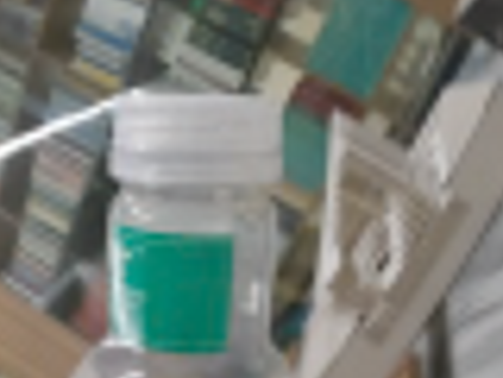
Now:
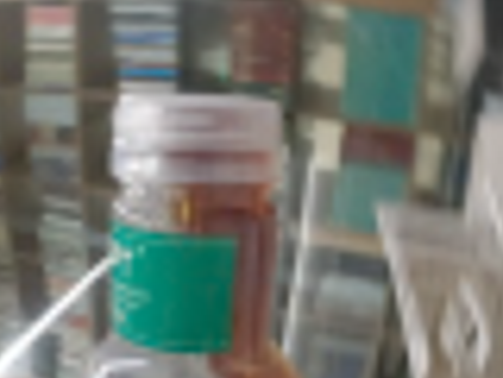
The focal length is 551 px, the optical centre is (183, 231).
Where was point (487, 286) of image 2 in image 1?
[414, 210]
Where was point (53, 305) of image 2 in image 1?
out of view
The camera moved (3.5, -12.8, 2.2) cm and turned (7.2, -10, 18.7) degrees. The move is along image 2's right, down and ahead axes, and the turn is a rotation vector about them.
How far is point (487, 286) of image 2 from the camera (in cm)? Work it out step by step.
In image 1: (414, 210)
Lens distortion: too large to triangulate
Depth by eye ≈ 62.1 cm
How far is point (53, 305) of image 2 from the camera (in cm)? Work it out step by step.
In image 1: out of view, so can't triangulate
Depth by eye ≈ 304.2 cm
